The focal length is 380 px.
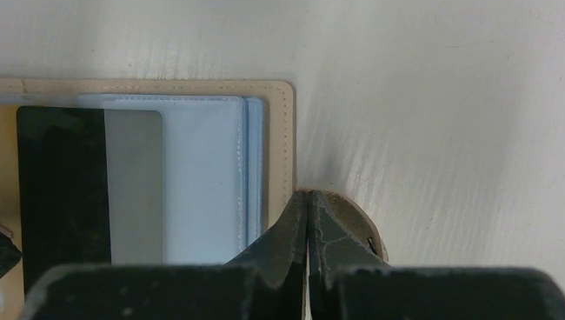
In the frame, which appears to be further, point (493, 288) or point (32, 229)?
point (32, 229)

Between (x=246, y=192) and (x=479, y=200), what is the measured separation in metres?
0.098

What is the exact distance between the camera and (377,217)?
0.506 ft

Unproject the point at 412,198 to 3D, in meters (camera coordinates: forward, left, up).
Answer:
(0.153, -0.054, -0.016)

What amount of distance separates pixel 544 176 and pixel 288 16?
0.126m

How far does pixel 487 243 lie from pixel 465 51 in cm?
8.2

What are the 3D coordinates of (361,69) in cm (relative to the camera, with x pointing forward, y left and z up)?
(14.7, -3.1, 3.6)

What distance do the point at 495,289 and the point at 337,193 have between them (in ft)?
0.401

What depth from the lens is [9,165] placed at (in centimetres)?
14.8

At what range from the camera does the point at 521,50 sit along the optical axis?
14.5 cm

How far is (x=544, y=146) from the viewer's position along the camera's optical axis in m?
0.149

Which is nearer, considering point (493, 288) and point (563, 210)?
point (493, 288)

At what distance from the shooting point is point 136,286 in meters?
0.034

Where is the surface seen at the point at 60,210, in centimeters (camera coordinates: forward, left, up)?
(14.8, 8.4, -1.9)

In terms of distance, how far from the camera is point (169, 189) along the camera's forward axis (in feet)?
0.502

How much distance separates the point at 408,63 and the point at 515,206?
7.7cm

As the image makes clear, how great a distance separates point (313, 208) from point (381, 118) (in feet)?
0.172

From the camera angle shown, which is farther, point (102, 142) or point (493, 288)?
point (102, 142)

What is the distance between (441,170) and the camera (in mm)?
151

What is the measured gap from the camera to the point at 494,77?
146mm

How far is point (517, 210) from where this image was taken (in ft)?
0.502
